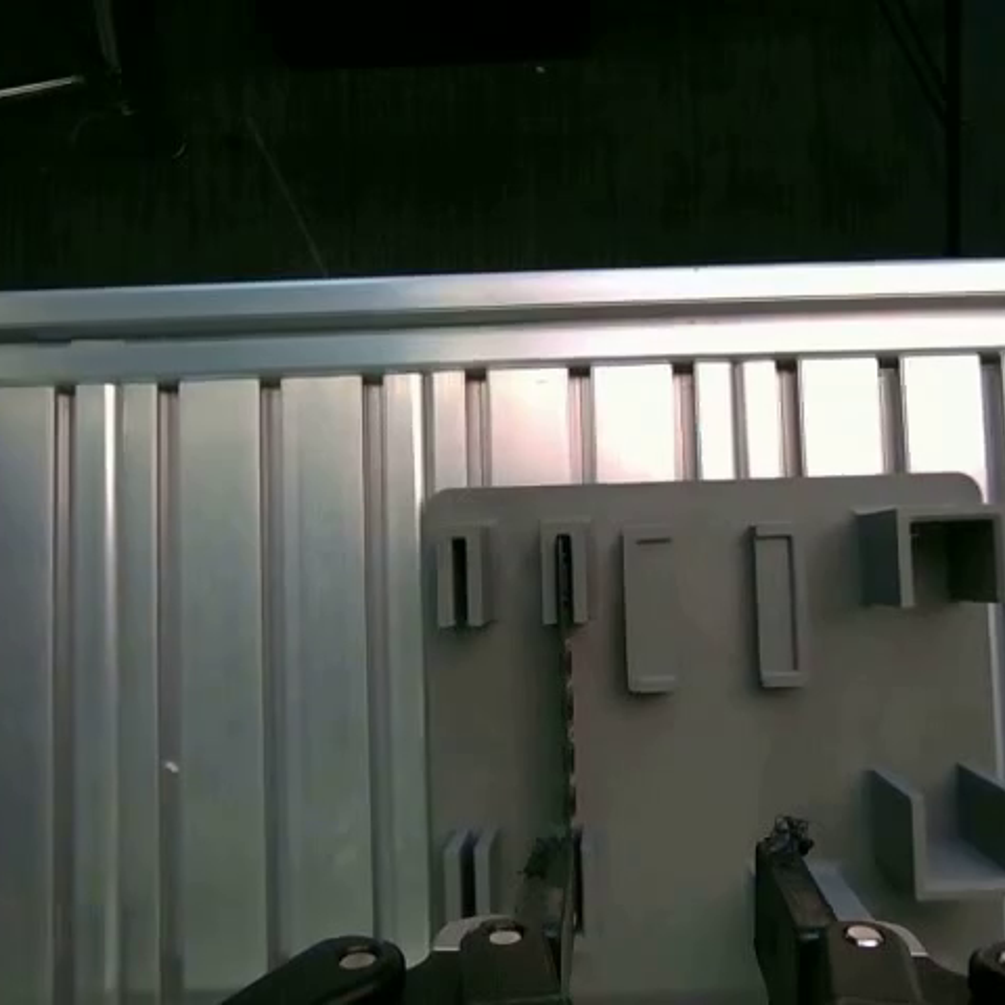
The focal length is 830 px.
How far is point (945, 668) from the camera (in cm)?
30.6
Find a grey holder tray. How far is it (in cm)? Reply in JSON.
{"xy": [782, 637], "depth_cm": 29.7}
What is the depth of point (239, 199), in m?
1.118
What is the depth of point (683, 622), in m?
0.305
